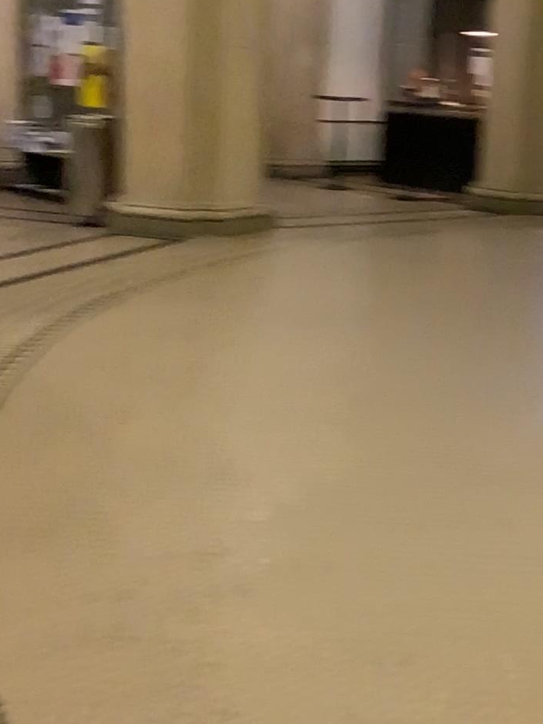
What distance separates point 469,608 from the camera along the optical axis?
10.7 ft

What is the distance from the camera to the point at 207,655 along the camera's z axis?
299 centimetres

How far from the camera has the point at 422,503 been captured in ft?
13.3

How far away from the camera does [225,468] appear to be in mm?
4316

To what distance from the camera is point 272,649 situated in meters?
3.03

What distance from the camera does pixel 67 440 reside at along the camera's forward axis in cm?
453
